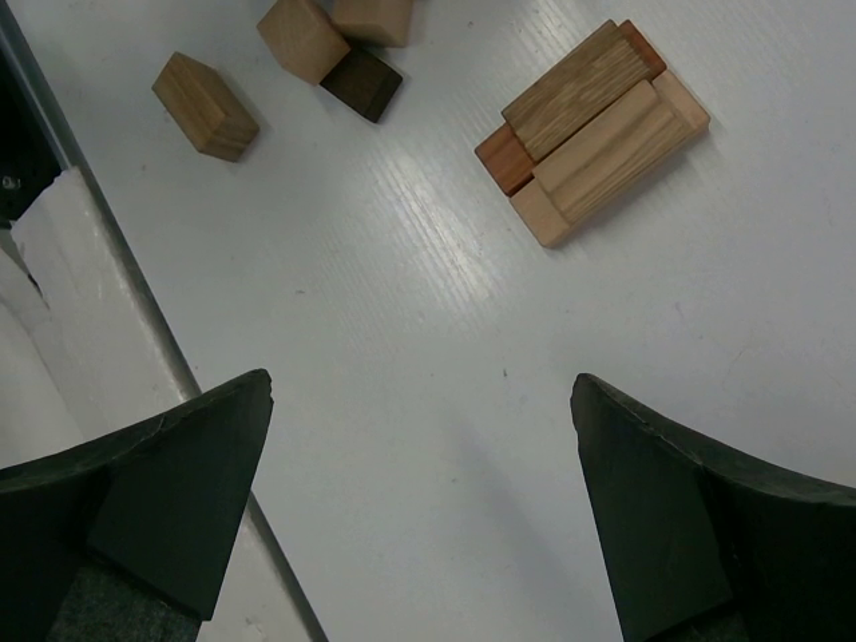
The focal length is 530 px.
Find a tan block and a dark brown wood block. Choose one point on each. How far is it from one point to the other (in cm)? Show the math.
Tan block: pixel (298, 32), depth: about 26.4 cm
Dark brown wood block: pixel (361, 80), depth: about 28.5 cm
Offset in the image plane: about 3.3 cm
Depth offset = 28.5 - 26.4 = 2.1 cm
Total distance = sqrt(offset in the image plane^2 + depth offset^2) = sqrt(3.3^2 + 2.1^2) = 3.9 cm
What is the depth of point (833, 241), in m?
0.219
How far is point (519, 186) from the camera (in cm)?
25.7
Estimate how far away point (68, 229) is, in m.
0.401
